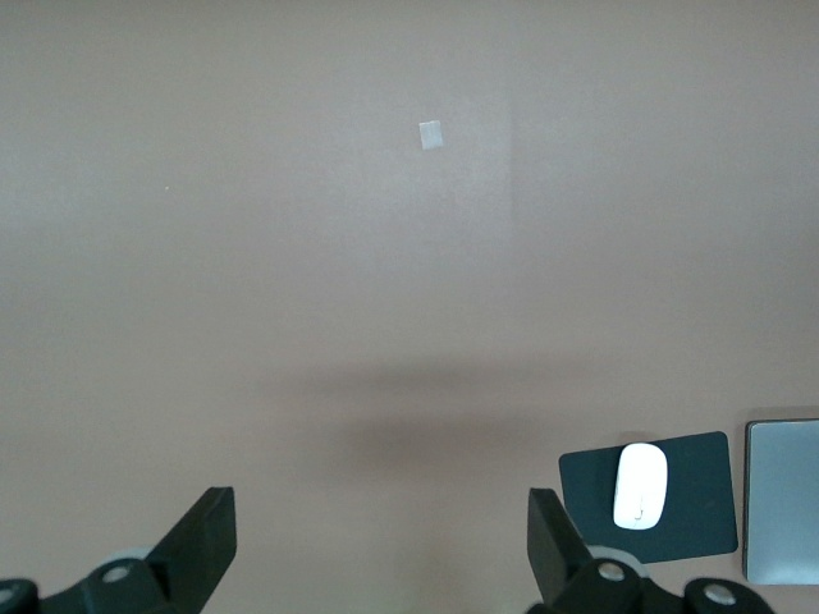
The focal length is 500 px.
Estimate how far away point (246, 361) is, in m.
0.626
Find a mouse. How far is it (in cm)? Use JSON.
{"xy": [644, 466], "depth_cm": 60.0}
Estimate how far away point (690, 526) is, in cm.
62.0
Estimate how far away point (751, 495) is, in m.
0.606
